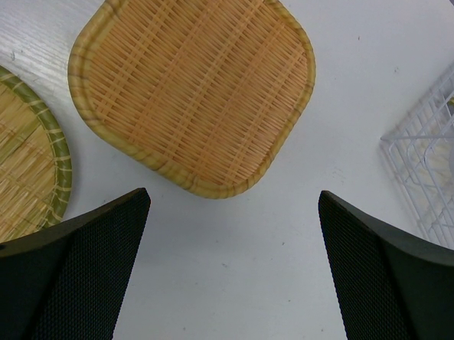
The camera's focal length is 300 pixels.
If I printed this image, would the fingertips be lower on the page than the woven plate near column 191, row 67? yes
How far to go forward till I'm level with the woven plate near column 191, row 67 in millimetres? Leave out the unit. 156
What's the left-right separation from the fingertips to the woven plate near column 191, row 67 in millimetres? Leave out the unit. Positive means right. -44
